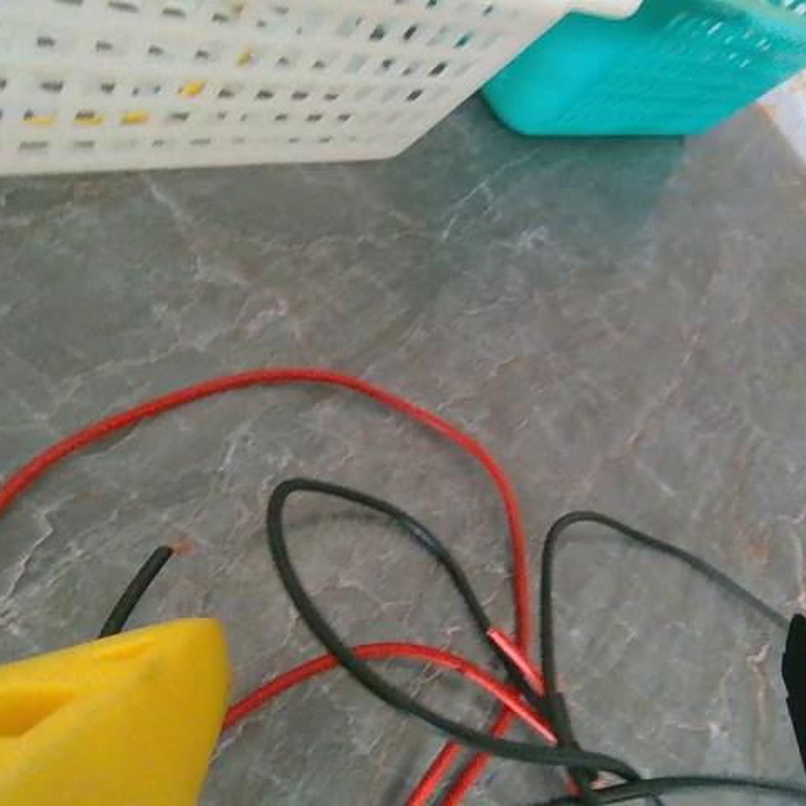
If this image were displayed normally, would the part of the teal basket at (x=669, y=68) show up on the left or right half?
right
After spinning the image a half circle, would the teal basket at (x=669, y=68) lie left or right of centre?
left
